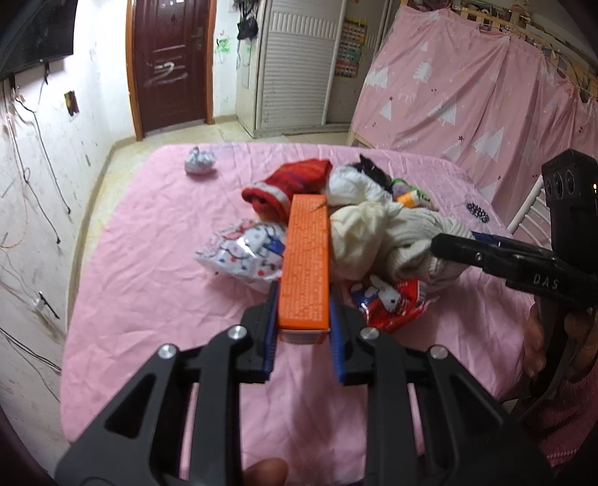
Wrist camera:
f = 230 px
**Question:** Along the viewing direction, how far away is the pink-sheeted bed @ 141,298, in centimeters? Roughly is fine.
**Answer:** about 14 cm

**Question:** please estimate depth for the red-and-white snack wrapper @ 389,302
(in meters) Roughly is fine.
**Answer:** about 0.14 m

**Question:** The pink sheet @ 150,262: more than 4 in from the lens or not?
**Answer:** yes

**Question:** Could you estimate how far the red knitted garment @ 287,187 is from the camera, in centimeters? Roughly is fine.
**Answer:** about 17 cm

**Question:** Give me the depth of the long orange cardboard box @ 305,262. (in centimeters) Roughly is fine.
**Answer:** about 12 cm

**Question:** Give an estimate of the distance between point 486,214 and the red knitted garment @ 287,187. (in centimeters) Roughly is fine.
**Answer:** about 36 cm

